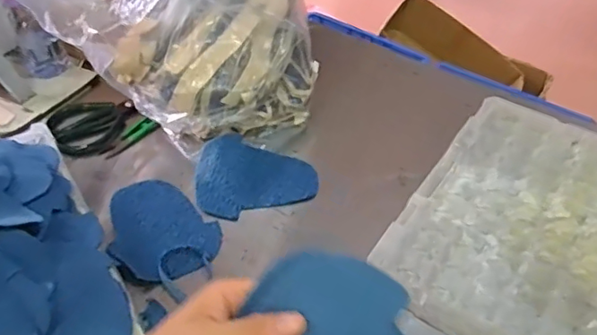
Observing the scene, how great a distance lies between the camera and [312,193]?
710 millimetres

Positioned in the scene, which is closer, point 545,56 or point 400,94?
point 400,94

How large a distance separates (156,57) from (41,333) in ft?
1.22

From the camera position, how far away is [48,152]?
2.332 feet

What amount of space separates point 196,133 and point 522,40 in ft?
7.33

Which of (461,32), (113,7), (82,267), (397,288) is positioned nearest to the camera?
(397,288)

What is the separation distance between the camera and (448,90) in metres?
0.93

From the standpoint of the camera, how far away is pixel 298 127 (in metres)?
0.81

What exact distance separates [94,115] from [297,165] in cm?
31.5

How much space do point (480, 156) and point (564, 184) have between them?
108mm

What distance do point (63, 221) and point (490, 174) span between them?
527 mm

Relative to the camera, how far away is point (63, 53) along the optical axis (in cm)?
91.3

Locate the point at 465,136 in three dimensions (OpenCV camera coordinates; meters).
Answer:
(0.230, -0.043, 0.755)

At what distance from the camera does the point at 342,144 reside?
0.89 meters

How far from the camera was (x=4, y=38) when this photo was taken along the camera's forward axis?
91.5cm

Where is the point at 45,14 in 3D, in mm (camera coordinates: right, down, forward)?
(-309, -187, 670)

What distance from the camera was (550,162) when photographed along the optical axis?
723 millimetres

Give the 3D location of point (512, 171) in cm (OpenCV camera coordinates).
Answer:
(28.0, 0.5, 71.9)

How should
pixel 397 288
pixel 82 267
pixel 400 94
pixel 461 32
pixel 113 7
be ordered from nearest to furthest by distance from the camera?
1. pixel 397 288
2. pixel 82 267
3. pixel 113 7
4. pixel 400 94
5. pixel 461 32

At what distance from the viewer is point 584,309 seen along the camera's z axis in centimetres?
56.7

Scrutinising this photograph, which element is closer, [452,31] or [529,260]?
[529,260]

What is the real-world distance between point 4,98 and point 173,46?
0.33 metres

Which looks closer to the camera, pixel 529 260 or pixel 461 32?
pixel 529 260
